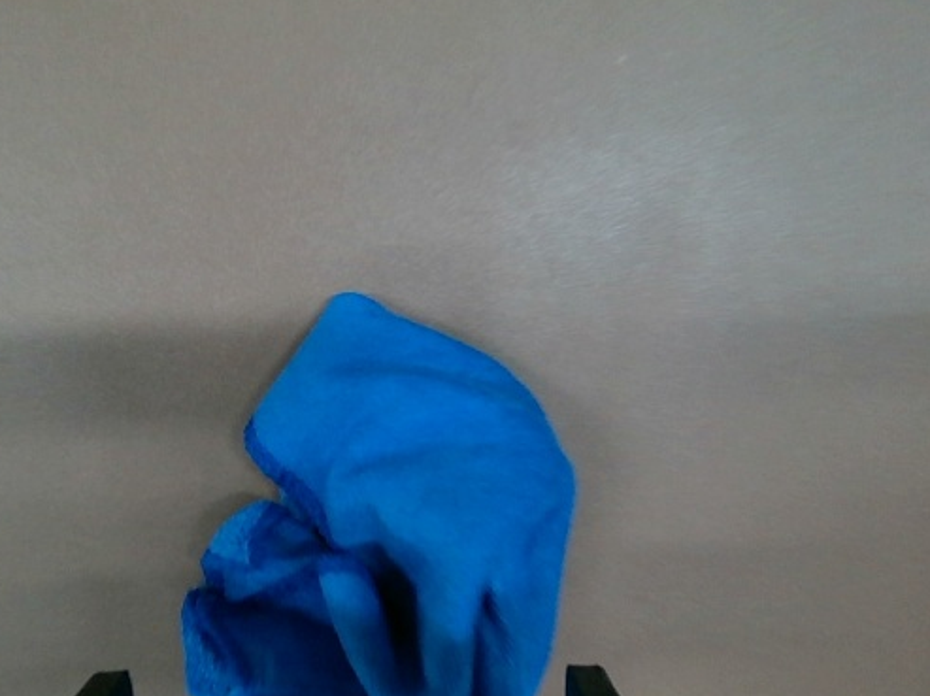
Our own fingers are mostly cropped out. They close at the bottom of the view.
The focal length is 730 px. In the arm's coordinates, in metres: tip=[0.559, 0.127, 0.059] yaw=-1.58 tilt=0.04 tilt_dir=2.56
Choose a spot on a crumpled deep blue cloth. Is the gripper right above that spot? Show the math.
Crumpled deep blue cloth: pixel (395, 583)
Going straight down, the gripper lands at: (351, 680)
Gap right in the picture ≈ 0.011 m
Gap up in the picture ≈ 0.019 m
Picture right, in the arm's axes = (cos(yaw), sin(yaw)) = (cos(-1.58), sin(-1.58)) = (-0.009, -1.000)
Picture up, in the arm's axes = (-sin(yaw), cos(yaw)) = (1.000, -0.009)
Move = gap right × picture right + gap up × picture up = 0.011 × (-0.009, -1.000) + 0.019 × (1.000, -0.009) = (0.019, -0.011) m
Goal = tip + move = (0.559, 0.127) + (0.019, -0.011) = (0.578, 0.116) m
Length of the move = √(0.019² + (-0.011)²) = 0.022 m
Lined up (within 0.02 m)? 0.022 ≥ 0.02, so no
